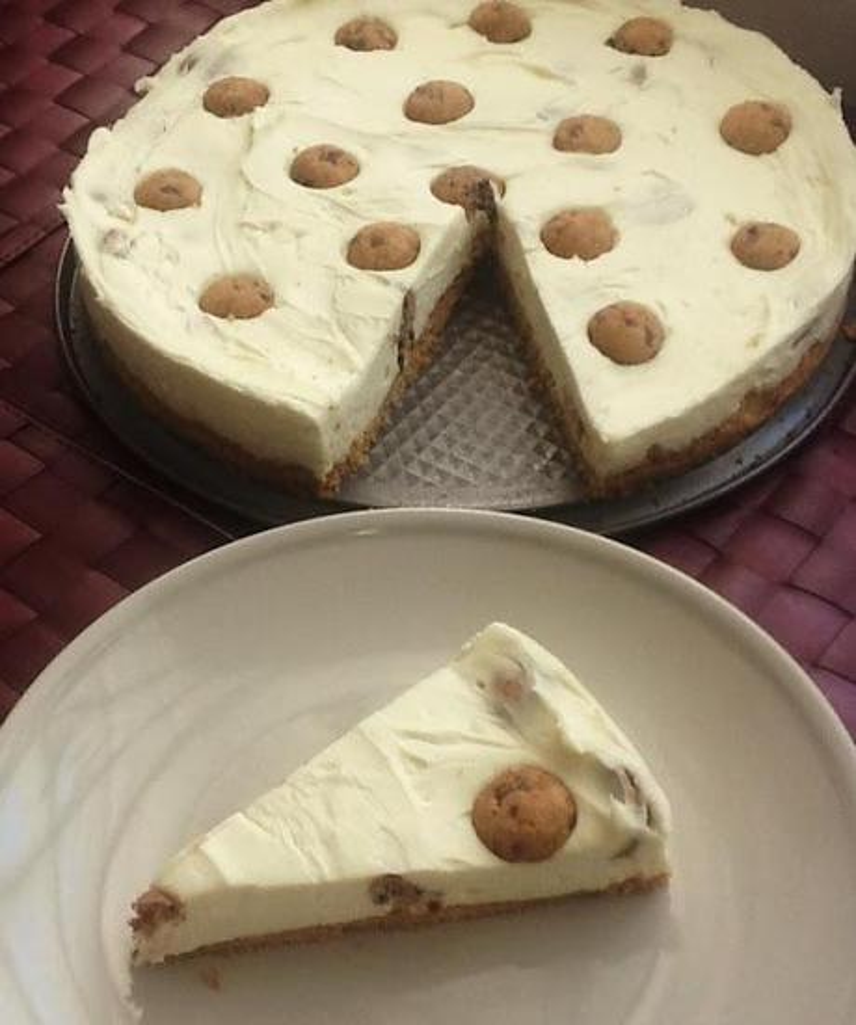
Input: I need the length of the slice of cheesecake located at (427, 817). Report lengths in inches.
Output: It measures roughly 4.7 inches.
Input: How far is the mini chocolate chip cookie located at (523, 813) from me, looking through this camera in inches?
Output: 21.5 inches, roughly.
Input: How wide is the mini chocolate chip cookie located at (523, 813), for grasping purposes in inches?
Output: Approximately 0.9 inches.
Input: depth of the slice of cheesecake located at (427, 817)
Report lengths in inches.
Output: It's roughly 21.8 inches from the lens.
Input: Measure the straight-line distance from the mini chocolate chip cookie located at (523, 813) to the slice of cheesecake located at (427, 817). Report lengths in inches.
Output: About 0.9 inches.
